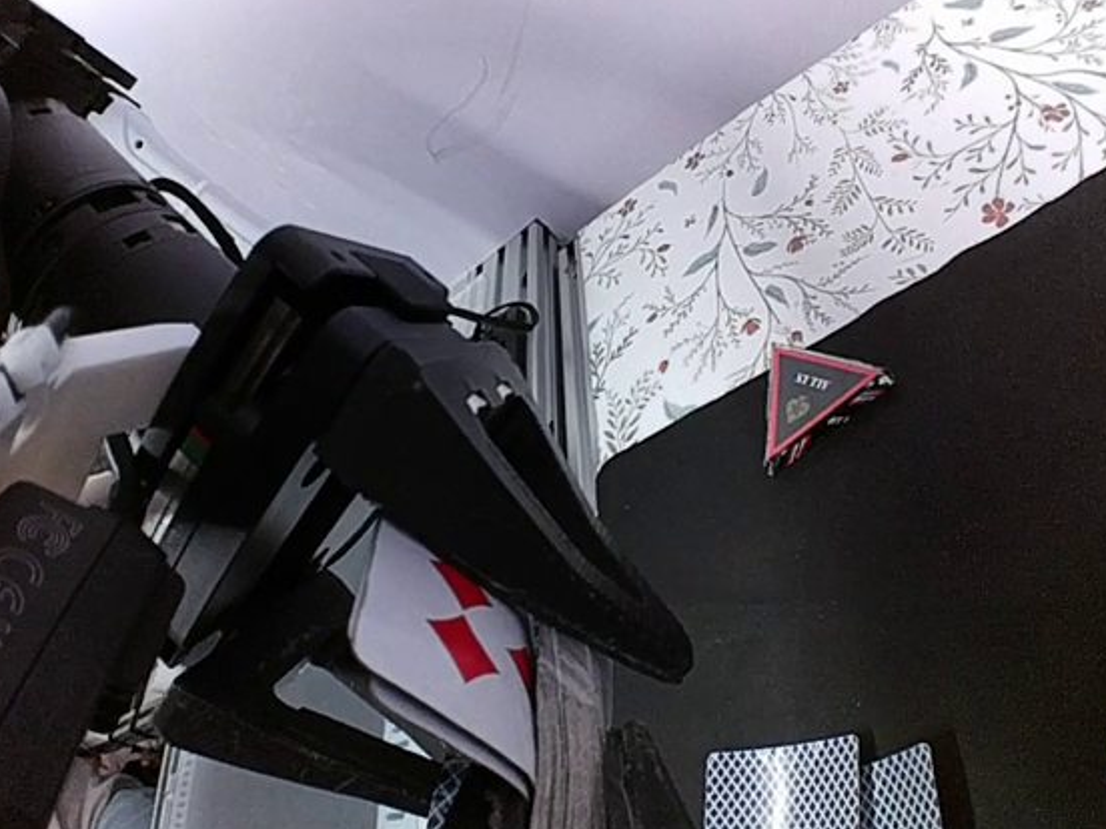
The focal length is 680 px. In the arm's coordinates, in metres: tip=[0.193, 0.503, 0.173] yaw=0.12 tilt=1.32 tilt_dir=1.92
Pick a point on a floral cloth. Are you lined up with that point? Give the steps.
Floral cloth: pixel (1010, 83)
Spot straight below the gripper: (886, 815)
Gap right in the picture ≈ 0.204 m
Gap up in the picture ≈ 0.301 m
Picture right, in the arm's axes = (cos(yaw), sin(yaw)) = (cos(0.12), sin(0.12)) = (0.993, 0.120)
Picture up, in the arm's axes = (-sin(yaw), cos(yaw)) = (-0.120, 0.993)
Move = gap right × picture right + gap up × picture up = 0.204 × (0.993, 0.120) + 0.301 × (-0.120, 0.993) = (0.166, 0.323) m
New position = tip + move = (0.193, 0.503) + (0.166, 0.323) = (0.359, 0.826) m
Length of the move = √(0.166² + 0.323²) = 0.363 m
Lined up (within 0.02 m)? 0.363 ≥ 0.02, so no
